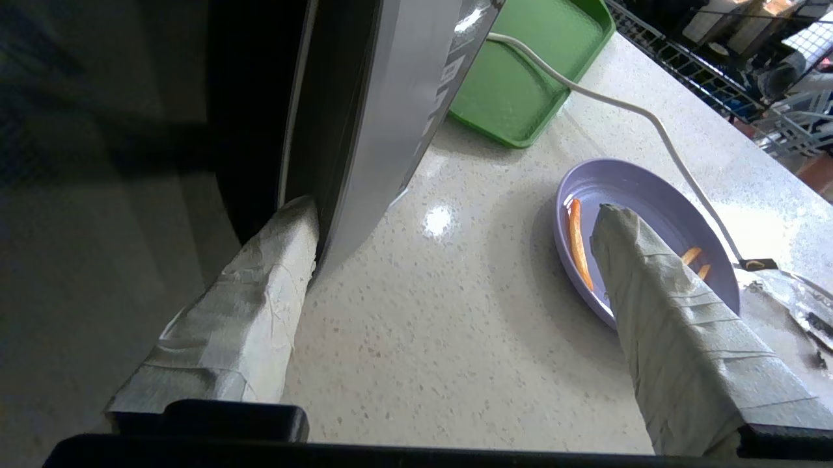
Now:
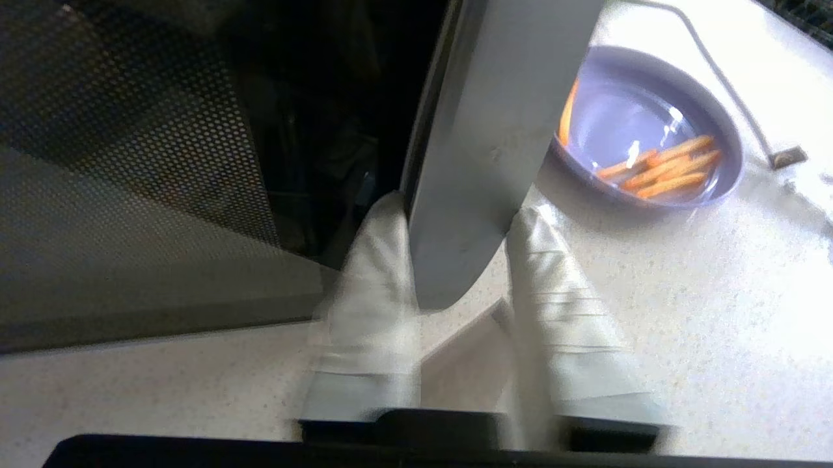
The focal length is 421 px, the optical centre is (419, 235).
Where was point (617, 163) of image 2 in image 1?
hidden
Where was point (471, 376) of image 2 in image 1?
out of view
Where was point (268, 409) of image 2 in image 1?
out of view
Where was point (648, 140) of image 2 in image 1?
hidden
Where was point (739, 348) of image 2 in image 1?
out of view
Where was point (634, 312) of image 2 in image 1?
out of view
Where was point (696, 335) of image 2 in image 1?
out of view
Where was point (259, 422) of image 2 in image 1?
out of view
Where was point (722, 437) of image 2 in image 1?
out of view
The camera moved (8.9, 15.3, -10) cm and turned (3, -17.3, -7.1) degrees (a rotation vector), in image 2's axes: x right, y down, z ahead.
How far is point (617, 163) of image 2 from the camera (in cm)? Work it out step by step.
In image 1: hidden, so can't triangulate
Estimated depth: about 39.2 cm
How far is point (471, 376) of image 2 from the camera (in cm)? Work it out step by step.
In image 1: out of view, so can't triangulate
Estimated depth: about 25.7 cm
